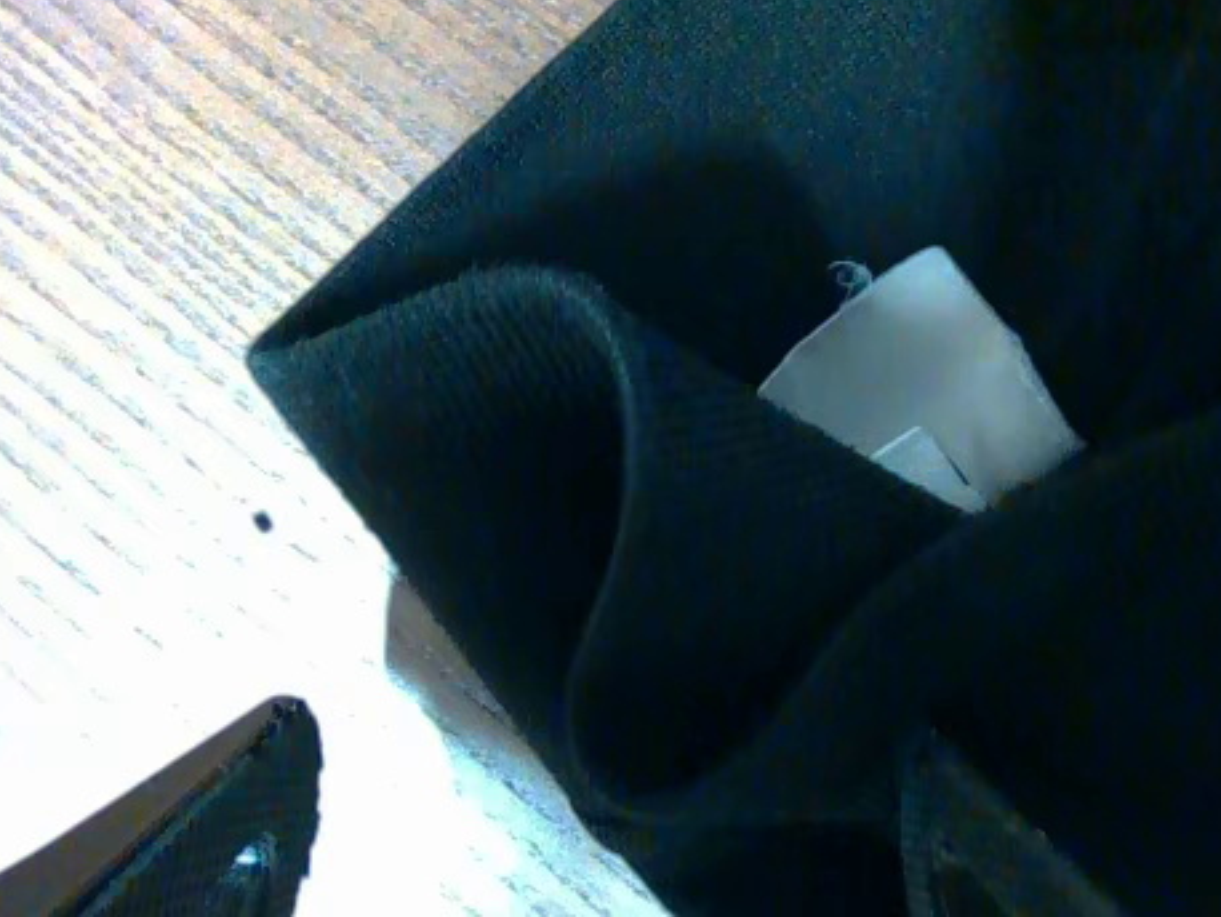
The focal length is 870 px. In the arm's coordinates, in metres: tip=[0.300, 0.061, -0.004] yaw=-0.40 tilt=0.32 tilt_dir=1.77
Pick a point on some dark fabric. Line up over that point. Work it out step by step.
Dark fabric: at (1150, 131)
Going straight down, the gripper lands at: (587, 743)
Error right in the image ≈ 0.052 m
Error up in the image ≈ 0.064 m
Image right, in the arm's axes = (cos(yaw), sin(yaw)) = (cos(-0.40), sin(-0.40)) = (0.921, -0.389)
Image up, in the arm's axes = (-sin(yaw), cos(yaw)) = (0.389, 0.921)
Move = error right * image right + error up * image up = 0.052 * (0.921, -0.389) + 0.064 * (0.389, 0.921) = (0.073, 0.039) m
New position = tip + move = (0.300, 0.061) + (0.073, 0.039) = (0.373, 0.100) m
Distance to move = sqrt(0.073^2 + 0.039^2) = 0.083 m
Lined up to begin with (within 0.02 m)? 0.083 >= 0.02, so no
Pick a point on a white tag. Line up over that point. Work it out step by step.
White tag: at (913, 361)
Going straight down, the gripper lands at: (587, 743)
Error right in the image ≈ 0.032 m
Error up in the image ≈ 0.042 m
Image right, in the arm's axes = (cos(yaw), sin(yaw)) = (cos(-0.40), sin(-0.40)) = (0.921, -0.389)
Image up, in the arm's axes = (-sin(yaw), cos(yaw)) = (0.389, 0.921)
Move = error right * image right + error up * image up = 0.032 * (0.921, -0.389) + 0.042 * (0.389, 0.921) = (0.046, 0.026) m
New position = tip + move = (0.300, 0.061) + (0.046, 0.026) = (0.346, 0.087) m
Distance to move = sqrt(0.046^2 + 0.026^2) = 0.053 m
Lined up to begin with (within 0.02 m)? 0.053 >= 0.02, so no
